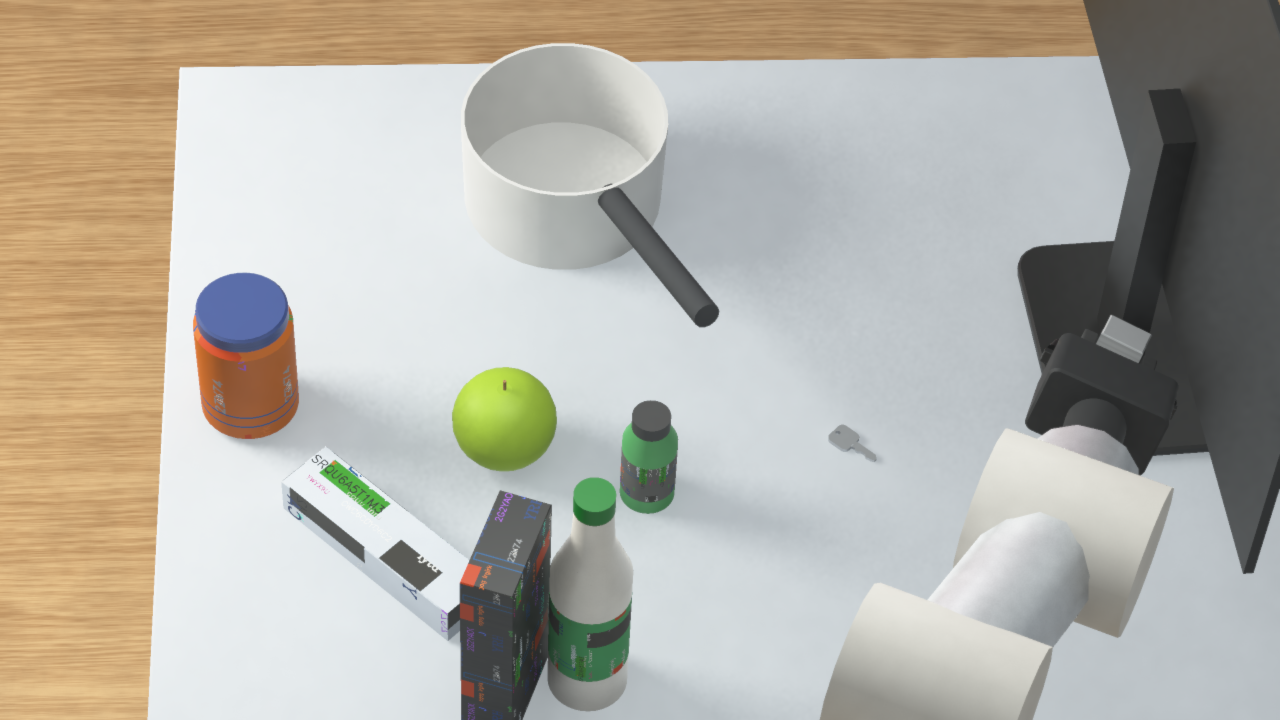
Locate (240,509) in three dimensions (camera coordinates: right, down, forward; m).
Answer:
(-0.310, 0.116, 2.580)

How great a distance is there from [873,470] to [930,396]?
90 mm

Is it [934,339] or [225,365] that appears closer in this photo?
[225,365]

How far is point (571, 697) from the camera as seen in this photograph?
2465mm

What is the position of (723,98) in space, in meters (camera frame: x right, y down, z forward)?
(0.072, -0.226, 2.871)

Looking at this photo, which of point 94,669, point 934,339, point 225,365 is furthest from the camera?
point 94,669

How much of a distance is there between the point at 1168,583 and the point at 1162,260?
0.25 metres

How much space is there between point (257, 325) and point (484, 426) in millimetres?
190

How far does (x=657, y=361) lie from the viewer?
2686 mm

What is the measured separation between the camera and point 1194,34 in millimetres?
2467

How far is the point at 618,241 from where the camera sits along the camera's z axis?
2737mm

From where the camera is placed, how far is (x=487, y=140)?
9.222ft

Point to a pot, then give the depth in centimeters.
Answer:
(571, 164), 281.1 centimeters

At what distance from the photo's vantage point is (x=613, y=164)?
2813 millimetres

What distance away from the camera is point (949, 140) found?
2.85m

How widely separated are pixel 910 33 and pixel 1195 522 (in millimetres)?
1461

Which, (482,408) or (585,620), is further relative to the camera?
(482,408)

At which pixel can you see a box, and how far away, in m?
(378, 538), 2.523 m

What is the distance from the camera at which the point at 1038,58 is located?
9.561 ft
